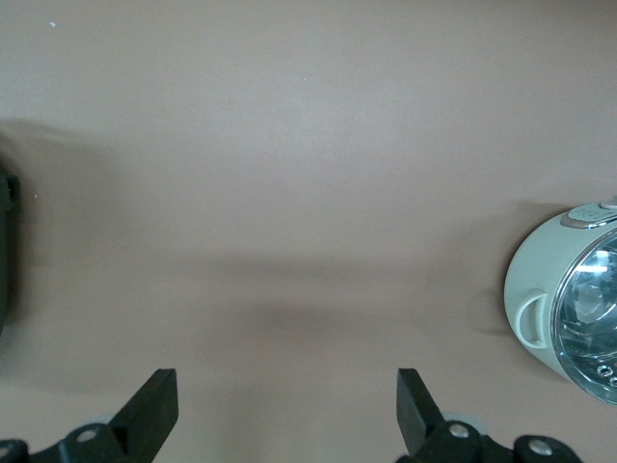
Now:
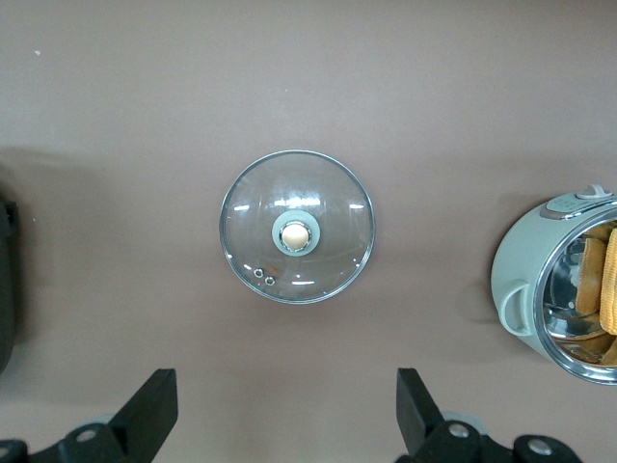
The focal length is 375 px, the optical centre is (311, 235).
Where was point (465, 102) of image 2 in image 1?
[488, 103]
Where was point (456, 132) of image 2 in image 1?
[477, 134]
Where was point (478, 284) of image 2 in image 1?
[490, 292]
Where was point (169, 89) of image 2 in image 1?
[184, 70]
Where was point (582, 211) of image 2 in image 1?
[607, 221]
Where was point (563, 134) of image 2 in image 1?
[588, 142]
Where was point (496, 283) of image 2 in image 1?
[511, 292]
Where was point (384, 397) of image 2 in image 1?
[385, 405]
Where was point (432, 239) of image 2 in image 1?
[446, 243]
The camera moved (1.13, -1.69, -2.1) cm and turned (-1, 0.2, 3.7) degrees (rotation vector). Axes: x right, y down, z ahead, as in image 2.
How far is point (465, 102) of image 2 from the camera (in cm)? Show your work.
Match in image 1: (488, 103)
Lens distortion: small
Without the rotation = (488, 103) rotated by (1, -0.2, -3.7) degrees = (478, 85)
Parallax in y = 85 − 102 = -17 px
Pixels from centre = 85 − 235 = -150 px
Depth = (focal length × move down − pixels from centre × move ahead) ÷ parallax = (375 × (-1.69) − (-150) × (-2.1)) ÷ (-17) = (-633.75 − 315) ÷ (-17) = -948.75 ÷ (-17) = 55.8 cm
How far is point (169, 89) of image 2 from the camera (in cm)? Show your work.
Match in image 1: (184, 70)
Lens distortion: small
Without the rotation = (184, 70) rotated by (1, -0.2, -3.7) degrees = (171, 71)
Parallax in y = 71 − 89 = -18 px
Pixels from centre = 71 − 235 = -164 px
Depth = (focal length × move down − pixels from centre × move ahead) ÷ parallax = (375 × (-1.69) − (-164) × (-2.1)) ÷ (-18) = (-633.75 − 344.4) ÷ (-18) = -978.15 ÷ (-18) = 54.3 cm
